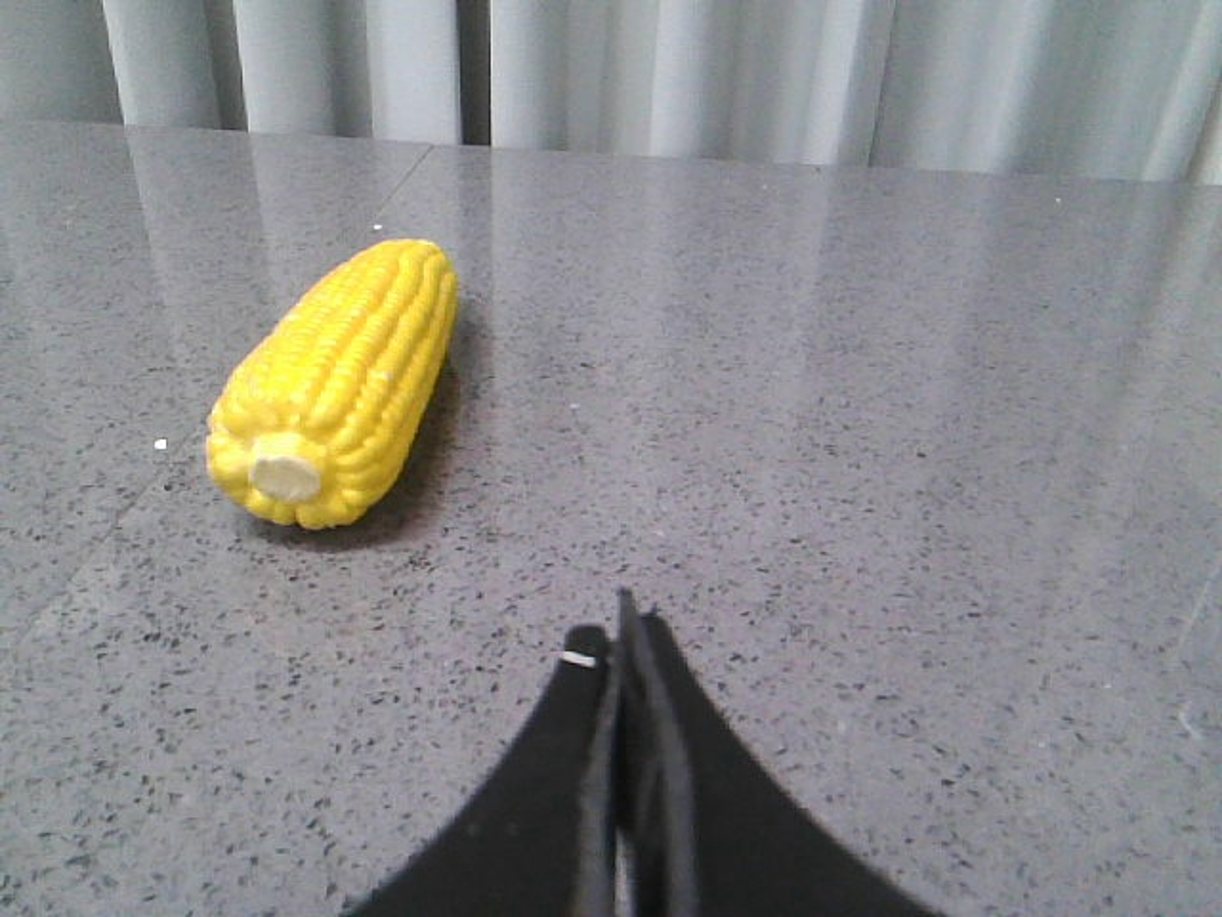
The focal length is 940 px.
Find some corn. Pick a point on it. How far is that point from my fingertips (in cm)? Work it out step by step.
Where the fingertips would meet: pixel (628, 694), depth ≈ 11.7 cm
Corn: pixel (316, 415), depth ≈ 23.5 cm
Forward = object depth − fingertip depth = 23.5 − 11.7 = 11.8 cm
Right of the fingertips ≈ -7.5 cm
Down from the fingertips ≈ -3.7 cm
Distance = √(forward² + right² + down²) = √(11.8² + (-7.5)² + (-3.7)²) = 14.5 cm
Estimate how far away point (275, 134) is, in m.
0.681
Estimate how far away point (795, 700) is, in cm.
21.1
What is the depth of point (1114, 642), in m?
0.234
